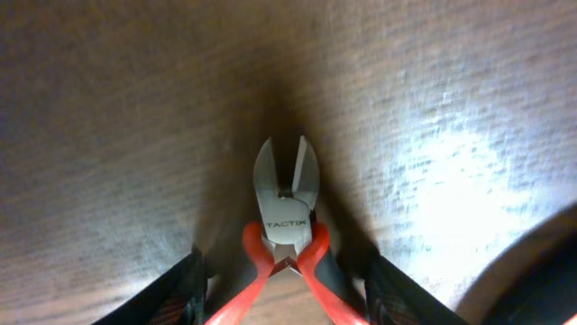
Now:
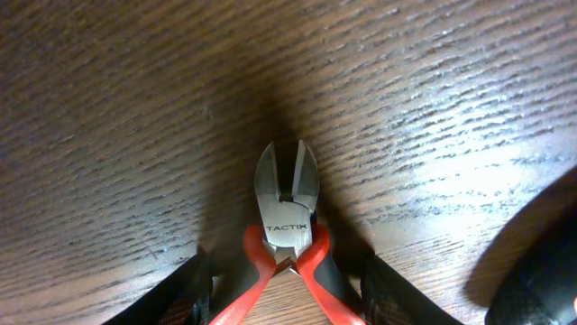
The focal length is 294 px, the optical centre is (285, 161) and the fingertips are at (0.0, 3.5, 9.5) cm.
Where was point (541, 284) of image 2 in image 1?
[521, 320]
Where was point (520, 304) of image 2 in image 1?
out of view
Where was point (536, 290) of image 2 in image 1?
[520, 323]
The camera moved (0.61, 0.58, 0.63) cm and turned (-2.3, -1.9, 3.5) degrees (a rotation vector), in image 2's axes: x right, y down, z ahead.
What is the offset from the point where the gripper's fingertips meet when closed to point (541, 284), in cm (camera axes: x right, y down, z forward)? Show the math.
In image 1: (521, 320)
Lens distortion: small
With the camera's turn undone = (521, 320) rotated by (2.3, 1.9, -3.5) degrees = (542, 294)
Parallax in y = 294 - 284 = 10 px
Pixels from centre = 294 - 161 = 133 px
Depth = (focal length × move down - pixels from centre × move ahead) / parallax = (294 × 0.58 - 133 × 0.63) / 10 = (170.52 - 83.79) / 10 = 86.73 / 10 = 8.7 cm
Right of the camera = (x - centre x) × depth / focal length = (541 - 285) × 8.7 / 294 = 7.6 cm
Down from the camera = (y - centre y) × depth / focal length = (284 - 161) × 8.7 / 294 = 3.6 cm
From the fingertips = (right, down, depth) - fingertips = (7.6, 3.6, 8.7) - (0.0, 3.5, 9.5) = (7.6, 0.1, -0.8) cm
If I closed now, would that point be between the fingertips? no
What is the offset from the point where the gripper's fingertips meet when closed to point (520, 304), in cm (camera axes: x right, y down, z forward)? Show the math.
In image 1: out of view, so can't triangulate
Depth ≈ 9.1 cm
Right of the camera = (x - centre x) × depth / focal length = (520 - 285) × 9.1 / 294 = 7.3 cm
Down from the camera = (y - centre y) × depth / focal length = (304 - 161) × 9.1 / 294 = 4.4 cm
From the fingertips = (right, down, depth) - fingertips = (7.3, 4.4, 9.1) - (0.0, 3.5, 9.5) = (7.3, 0.9, -0.4) cm
If I closed now, would that point be between the fingertips? no
